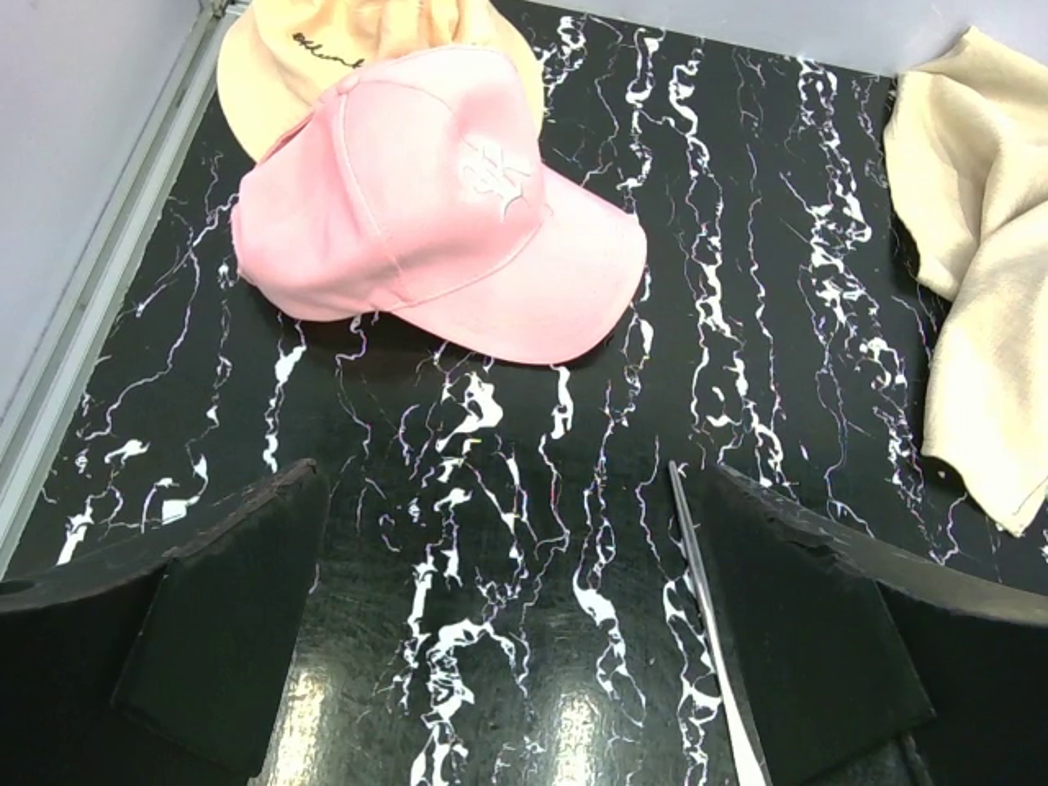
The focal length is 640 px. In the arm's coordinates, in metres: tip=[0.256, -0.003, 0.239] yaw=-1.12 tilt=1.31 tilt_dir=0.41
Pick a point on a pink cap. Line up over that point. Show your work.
Pink cap: pixel (410, 203)
Where the gripper would land: (463, 609)
Gap right in the image ≈ -0.044 m
Gap up in the image ≈ 0.199 m
Image right, in the arm's axes = (cos(yaw), sin(yaw)) = (cos(-1.12), sin(-1.12)) = (0.436, -0.900)
Image up, in the arm's axes = (-sin(yaw), cos(yaw)) = (0.900, 0.436)
Move = gap right · image right + gap up · image up = -0.044 · (0.436, -0.900) + 0.199 · (0.900, 0.436) = (0.160, 0.126) m
New position = tip + move = (0.256, -0.003) + (0.160, 0.126) = (0.416, 0.123) m
Distance to move = √(0.160² + 0.126²) = 0.204 m
Already lined up (within 0.02 m)? 0.204 ≥ 0.02, so no
